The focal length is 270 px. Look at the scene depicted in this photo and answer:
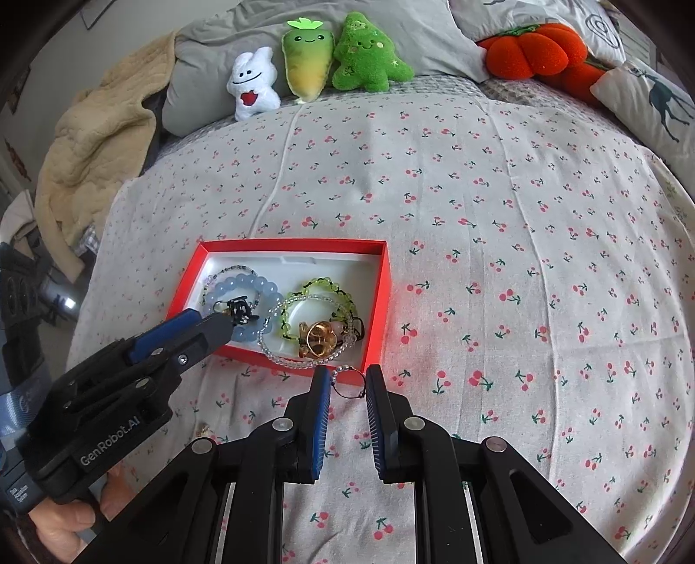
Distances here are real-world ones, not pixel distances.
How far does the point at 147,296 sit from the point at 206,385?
18.0cm

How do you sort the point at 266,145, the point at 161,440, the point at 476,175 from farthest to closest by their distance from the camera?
the point at 266,145, the point at 476,175, the point at 161,440

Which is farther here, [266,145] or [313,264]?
[266,145]

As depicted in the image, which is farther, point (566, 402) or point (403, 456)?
point (566, 402)

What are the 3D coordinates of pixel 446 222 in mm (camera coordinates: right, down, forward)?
(93, -78, 234)

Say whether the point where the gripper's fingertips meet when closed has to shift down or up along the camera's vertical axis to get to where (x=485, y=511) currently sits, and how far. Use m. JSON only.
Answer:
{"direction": "down", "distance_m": 0.017}

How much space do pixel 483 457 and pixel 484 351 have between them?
0.441 feet

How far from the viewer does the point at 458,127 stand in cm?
27.4

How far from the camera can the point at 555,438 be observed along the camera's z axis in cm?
13.2

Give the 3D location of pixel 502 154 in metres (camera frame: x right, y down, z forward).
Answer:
(0.191, -0.187, 0.254)

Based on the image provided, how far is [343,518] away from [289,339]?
0.447ft

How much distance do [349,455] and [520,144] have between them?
1.306ft

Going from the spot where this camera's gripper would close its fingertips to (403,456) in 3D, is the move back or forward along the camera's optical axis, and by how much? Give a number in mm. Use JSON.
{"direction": "back", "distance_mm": 62}

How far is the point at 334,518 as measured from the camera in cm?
14.4

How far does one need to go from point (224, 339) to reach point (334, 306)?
80 millimetres

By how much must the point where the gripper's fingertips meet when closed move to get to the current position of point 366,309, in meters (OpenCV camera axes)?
(0.011, -0.033, 0.048)

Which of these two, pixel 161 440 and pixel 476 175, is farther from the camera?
pixel 476 175

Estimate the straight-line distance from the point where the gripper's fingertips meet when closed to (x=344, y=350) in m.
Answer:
0.03

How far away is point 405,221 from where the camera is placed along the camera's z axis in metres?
0.24

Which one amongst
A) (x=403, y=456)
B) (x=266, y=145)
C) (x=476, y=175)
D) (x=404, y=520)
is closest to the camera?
(x=403, y=456)

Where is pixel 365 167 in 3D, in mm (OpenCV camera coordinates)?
(19, -160, 281)

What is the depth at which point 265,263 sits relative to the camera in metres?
0.22

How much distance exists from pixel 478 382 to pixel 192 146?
57.7 cm

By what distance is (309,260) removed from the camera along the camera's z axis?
20.6 cm

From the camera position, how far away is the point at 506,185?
247 millimetres

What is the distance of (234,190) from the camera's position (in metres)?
0.34

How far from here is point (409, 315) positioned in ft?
0.68
